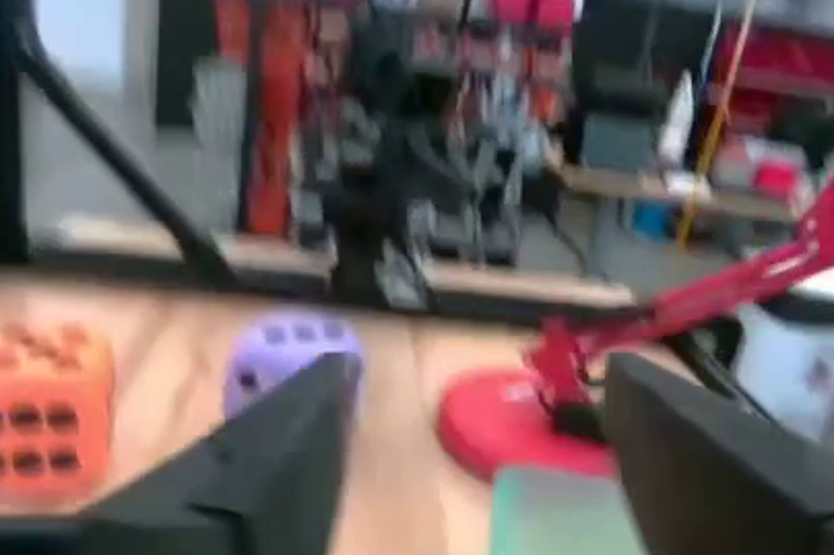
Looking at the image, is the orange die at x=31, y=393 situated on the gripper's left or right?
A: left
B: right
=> A: left
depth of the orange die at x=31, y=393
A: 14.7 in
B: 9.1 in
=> A: 14.7 in
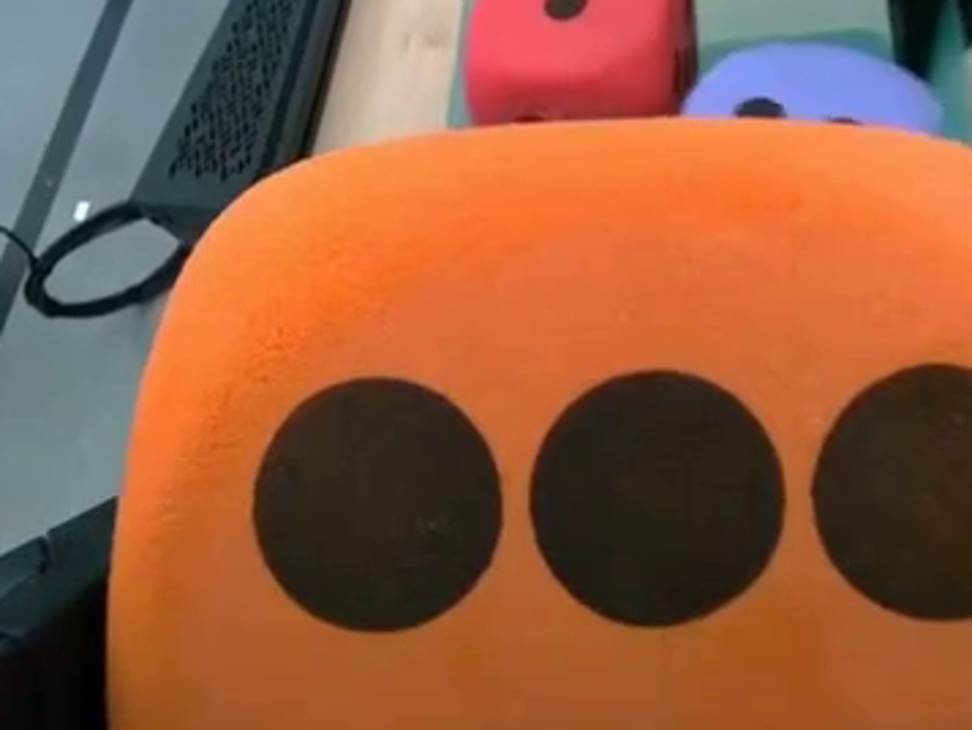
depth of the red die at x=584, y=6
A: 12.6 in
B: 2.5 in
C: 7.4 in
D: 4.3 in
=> A: 12.6 in
